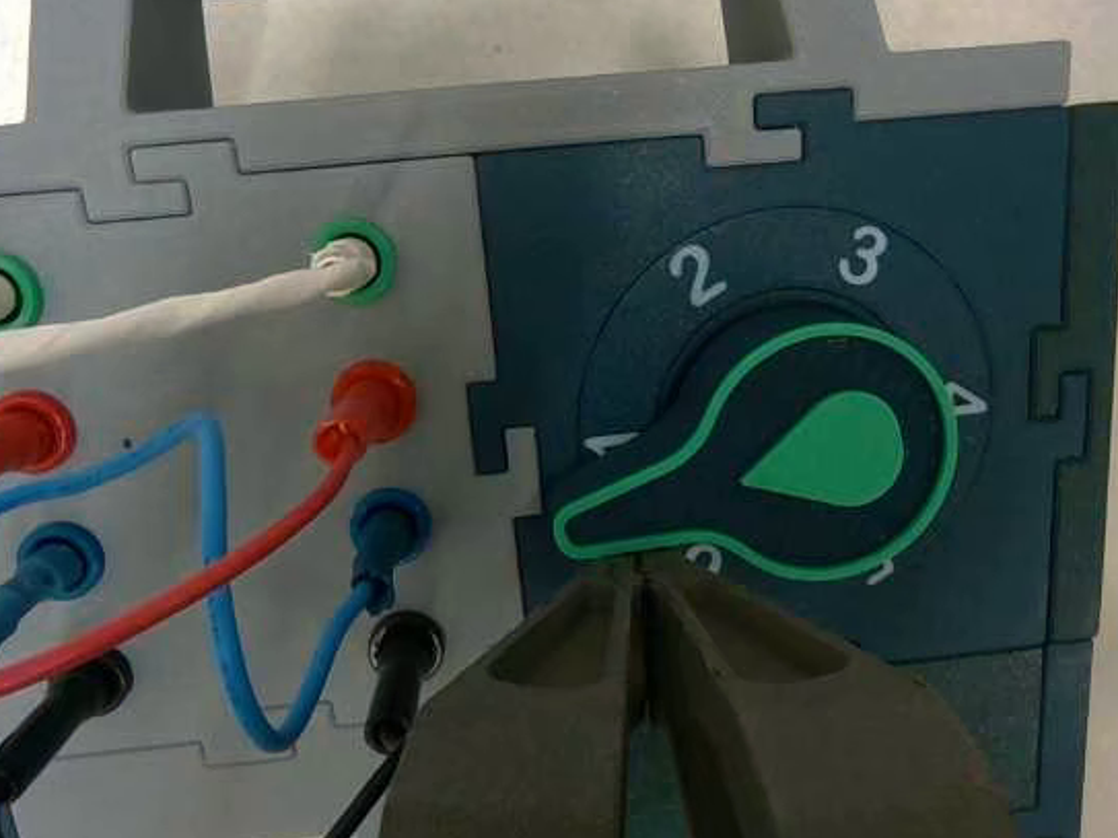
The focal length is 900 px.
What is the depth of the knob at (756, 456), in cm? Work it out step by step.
Actual span ≈ 4.3 cm
Edges: (747, 561), (771, 309)
Apparent span = √((771 - 747)² + (561 - 309)²) = 253 px
Depth = focal length × actual span / apparent span = 900 × 4.3 / 253 = 15.3 cm
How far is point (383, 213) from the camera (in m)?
0.15
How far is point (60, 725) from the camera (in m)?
0.15
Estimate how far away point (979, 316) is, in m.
0.16
